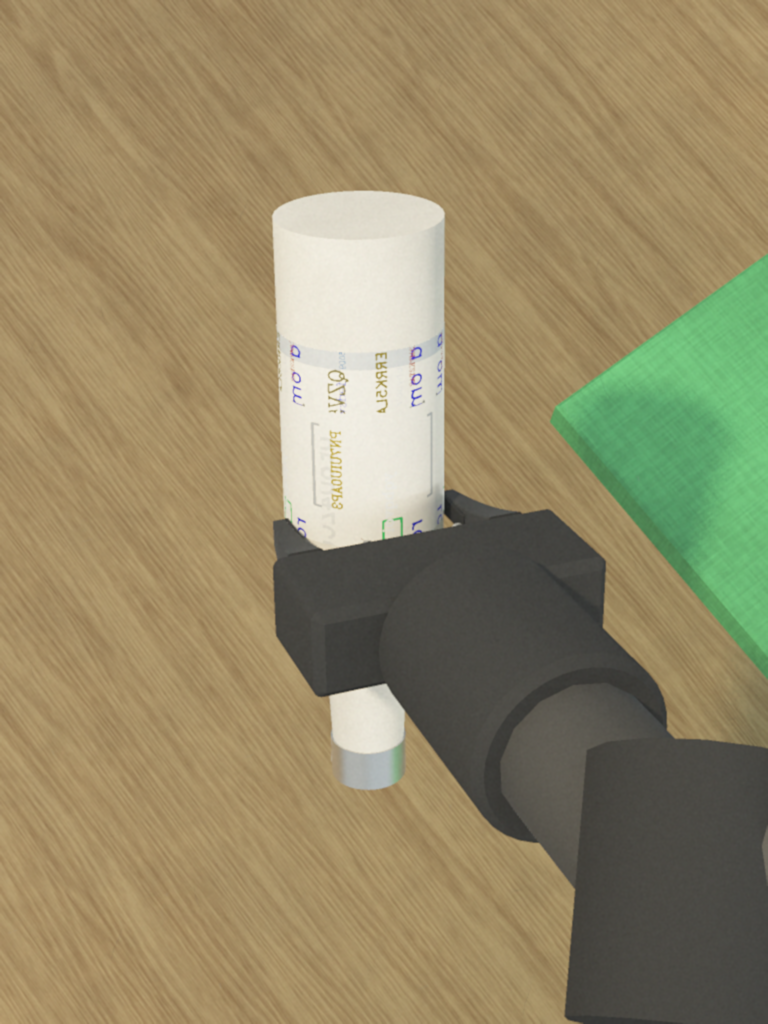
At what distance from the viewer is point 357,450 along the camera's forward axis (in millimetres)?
619

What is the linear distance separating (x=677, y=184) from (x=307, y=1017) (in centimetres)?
107.2

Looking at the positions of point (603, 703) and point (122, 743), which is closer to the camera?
point (603, 703)

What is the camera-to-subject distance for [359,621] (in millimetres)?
564

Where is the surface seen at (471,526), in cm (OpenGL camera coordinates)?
(3.1, -0.5, -61.4)

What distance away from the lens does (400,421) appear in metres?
0.618

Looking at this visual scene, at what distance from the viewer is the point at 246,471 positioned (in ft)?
6.557

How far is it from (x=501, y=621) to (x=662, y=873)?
115 millimetres

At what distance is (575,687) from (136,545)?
1.500 meters

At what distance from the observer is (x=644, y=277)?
2101 millimetres

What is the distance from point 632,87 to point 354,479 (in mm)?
1674

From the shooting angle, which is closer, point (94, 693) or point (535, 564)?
point (535, 564)

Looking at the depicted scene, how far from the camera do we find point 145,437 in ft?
6.581

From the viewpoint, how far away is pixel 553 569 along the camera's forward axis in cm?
58.7

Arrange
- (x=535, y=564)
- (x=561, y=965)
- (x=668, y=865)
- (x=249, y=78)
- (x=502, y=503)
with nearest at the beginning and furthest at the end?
(x=668, y=865)
(x=535, y=564)
(x=561, y=965)
(x=502, y=503)
(x=249, y=78)

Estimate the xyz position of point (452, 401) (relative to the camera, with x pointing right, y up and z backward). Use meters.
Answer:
(0.080, 0.128, -2.038)

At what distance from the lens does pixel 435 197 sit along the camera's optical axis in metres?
2.122

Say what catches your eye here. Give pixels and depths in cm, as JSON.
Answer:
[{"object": "bottle", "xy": [361, 405], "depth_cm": 61.1}]
